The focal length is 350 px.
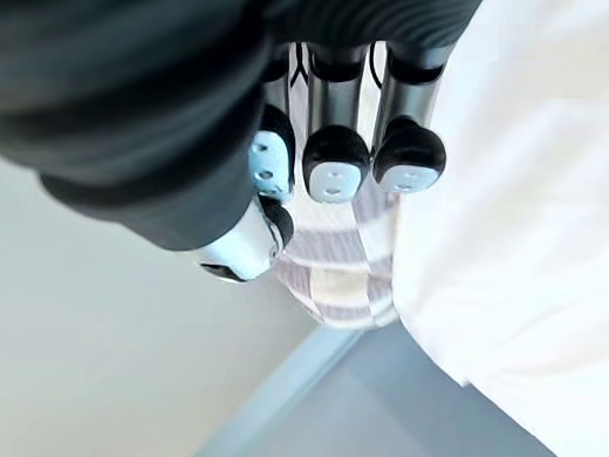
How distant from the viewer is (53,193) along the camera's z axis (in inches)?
2.36

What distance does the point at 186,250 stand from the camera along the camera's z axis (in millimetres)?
87

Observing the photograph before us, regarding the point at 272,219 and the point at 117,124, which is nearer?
the point at 117,124

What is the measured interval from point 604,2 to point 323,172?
250mm

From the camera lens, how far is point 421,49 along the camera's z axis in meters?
0.09

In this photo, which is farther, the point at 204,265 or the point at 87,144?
the point at 204,265

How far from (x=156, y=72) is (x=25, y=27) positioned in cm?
1.4

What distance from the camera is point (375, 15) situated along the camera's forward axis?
0.220 ft

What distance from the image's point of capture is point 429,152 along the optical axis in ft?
0.35

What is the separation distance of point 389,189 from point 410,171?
0.035 feet

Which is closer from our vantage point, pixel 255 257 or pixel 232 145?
pixel 232 145

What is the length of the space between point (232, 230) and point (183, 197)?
0.085ft

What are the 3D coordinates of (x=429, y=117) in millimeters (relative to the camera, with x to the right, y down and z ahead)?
(39, -34, 112)

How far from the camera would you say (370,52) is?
178 millimetres

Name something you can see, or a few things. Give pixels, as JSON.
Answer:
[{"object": "pale wall", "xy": [54, 359]}]

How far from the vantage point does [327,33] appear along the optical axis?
0.225ft

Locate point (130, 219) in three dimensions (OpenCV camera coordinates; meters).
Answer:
(-0.032, -0.002, 0.065)

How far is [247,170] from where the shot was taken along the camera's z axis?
7.7 centimetres
